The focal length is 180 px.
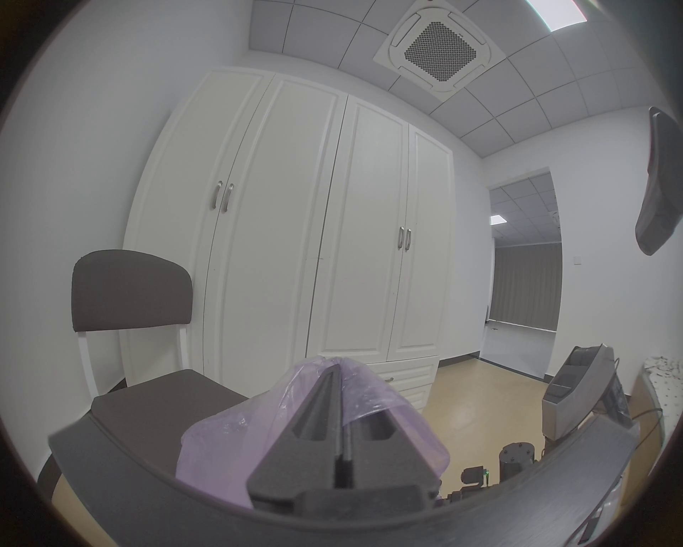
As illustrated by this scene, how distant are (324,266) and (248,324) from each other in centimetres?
36.4

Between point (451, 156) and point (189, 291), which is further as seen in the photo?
point (451, 156)

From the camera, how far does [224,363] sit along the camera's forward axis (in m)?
0.585

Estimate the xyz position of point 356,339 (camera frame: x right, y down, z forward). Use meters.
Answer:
(0.064, 0.281, 0.776)

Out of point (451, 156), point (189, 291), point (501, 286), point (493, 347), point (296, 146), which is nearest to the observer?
point (189, 291)

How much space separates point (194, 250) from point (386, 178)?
0.876 metres

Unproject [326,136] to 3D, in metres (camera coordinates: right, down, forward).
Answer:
(-0.066, -0.615, 0.708)

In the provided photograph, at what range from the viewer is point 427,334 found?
92.9 centimetres

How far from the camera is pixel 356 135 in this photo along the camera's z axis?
76.0 cm

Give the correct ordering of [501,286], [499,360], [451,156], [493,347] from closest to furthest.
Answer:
[451,156] < [499,360] < [493,347] < [501,286]

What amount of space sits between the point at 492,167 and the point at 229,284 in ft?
11.021

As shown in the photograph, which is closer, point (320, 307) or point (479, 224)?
point (320, 307)

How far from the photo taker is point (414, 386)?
90.4 cm

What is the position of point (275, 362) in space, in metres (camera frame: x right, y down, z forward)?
(-0.256, 0.344, 0.656)

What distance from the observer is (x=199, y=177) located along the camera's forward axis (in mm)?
537

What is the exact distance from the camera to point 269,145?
2.049 ft

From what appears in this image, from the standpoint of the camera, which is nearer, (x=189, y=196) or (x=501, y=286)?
(x=189, y=196)

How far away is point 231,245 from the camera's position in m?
0.595

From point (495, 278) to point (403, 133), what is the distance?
7074 mm

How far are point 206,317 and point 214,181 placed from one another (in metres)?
0.502

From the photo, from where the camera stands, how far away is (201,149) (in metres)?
0.526

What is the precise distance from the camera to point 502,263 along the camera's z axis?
5340mm

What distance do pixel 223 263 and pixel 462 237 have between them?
2233mm
